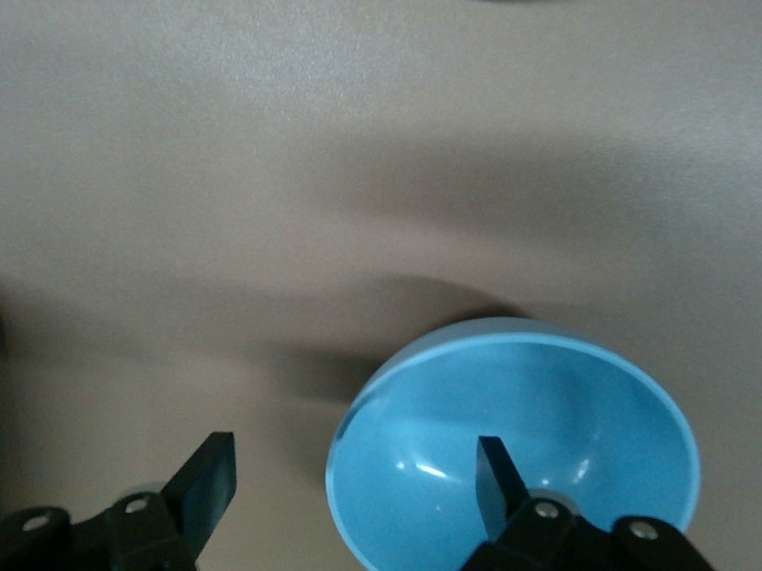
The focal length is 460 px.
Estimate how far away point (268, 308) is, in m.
0.212
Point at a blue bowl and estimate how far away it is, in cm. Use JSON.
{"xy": [588, 427], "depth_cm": 20.6}
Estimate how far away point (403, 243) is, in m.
0.196
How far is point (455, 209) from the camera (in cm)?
19.0
